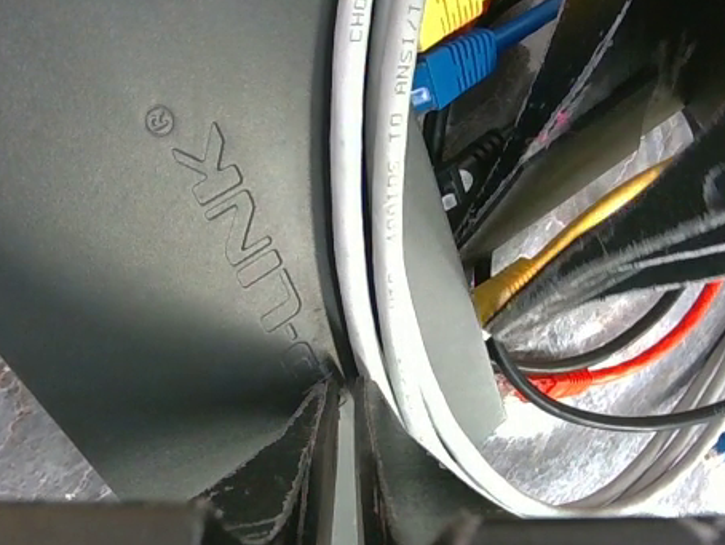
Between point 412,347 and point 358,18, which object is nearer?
point 358,18

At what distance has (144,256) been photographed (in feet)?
0.40

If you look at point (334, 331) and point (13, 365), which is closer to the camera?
point (13, 365)

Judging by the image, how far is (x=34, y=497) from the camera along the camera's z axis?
0.463 ft

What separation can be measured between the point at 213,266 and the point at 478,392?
91 millimetres

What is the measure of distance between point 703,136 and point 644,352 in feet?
0.55

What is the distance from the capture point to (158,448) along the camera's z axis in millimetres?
130

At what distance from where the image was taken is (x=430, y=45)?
0.15 meters

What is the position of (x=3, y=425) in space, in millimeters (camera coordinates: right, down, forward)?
(-80, 34, 134)

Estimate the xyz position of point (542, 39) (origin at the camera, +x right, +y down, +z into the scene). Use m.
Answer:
(0.055, -0.071, 0.198)

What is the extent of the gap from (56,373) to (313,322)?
2.16 inches

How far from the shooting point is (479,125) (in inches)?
7.53

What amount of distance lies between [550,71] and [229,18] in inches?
2.92

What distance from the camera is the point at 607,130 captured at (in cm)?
16.3

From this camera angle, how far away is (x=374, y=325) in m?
0.15

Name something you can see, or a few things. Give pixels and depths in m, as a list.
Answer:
- switch (67,170): 0.113 m

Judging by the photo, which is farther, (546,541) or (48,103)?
(48,103)

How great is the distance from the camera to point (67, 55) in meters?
0.11
